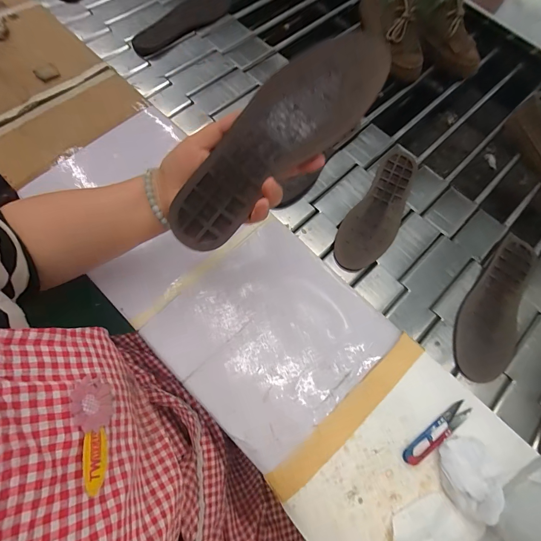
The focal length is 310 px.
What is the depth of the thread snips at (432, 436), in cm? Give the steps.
Opposite edges: (408, 464), (469, 407)
True size ≈ 9.9 cm
Size in pixels = √((469 − 408)² + (464 − 407)²) = 83 px
Depth = focal length × true size / size in pixels = 310 × 9.9 / 83 = 37.0 cm
